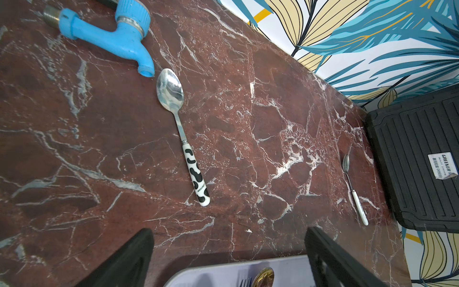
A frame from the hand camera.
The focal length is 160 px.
Question: How far left/right must the TCP travel to sit in line with the cow-patterned spoon at (196,171) (cm)? Answer in JSON. Use signs: + is right.
Answer: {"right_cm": -4.3}

Question: how much further does the gripper need to advance to be level with the cow-patterned spoon at (196,171)
(Unit: cm) Answer in JSON.
Answer: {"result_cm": 11.4}

